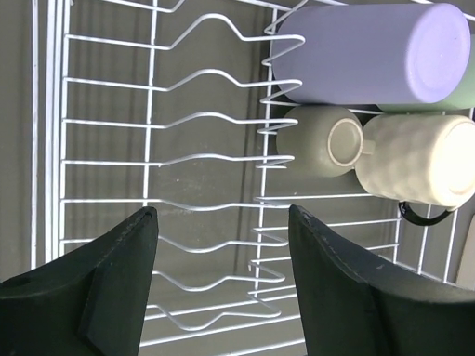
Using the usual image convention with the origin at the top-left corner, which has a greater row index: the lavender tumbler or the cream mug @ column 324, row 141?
the cream mug
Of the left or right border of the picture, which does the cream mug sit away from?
left
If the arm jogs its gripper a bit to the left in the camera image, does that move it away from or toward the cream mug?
away from
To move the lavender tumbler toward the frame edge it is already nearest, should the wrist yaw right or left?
left
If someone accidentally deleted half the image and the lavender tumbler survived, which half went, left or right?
left
